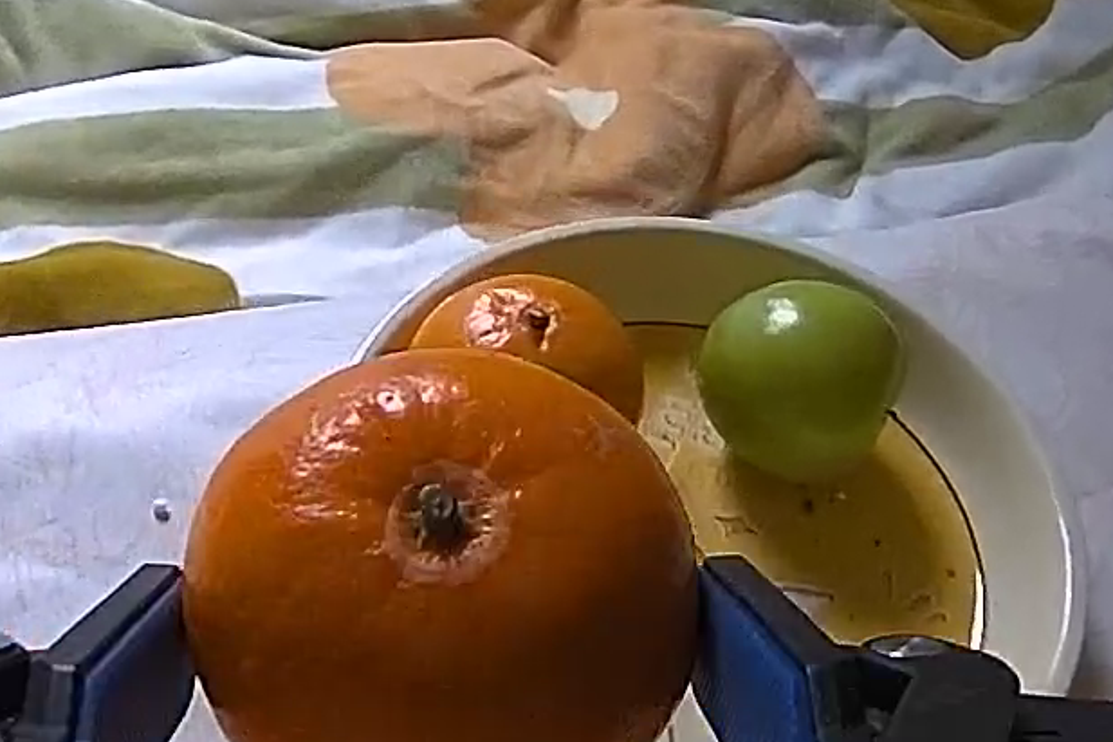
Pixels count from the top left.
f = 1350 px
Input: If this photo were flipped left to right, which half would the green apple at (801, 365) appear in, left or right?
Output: left
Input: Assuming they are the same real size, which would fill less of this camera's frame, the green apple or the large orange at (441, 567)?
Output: the green apple
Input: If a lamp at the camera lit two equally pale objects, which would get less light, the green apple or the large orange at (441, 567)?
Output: the green apple
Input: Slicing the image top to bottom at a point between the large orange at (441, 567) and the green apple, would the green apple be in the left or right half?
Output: right
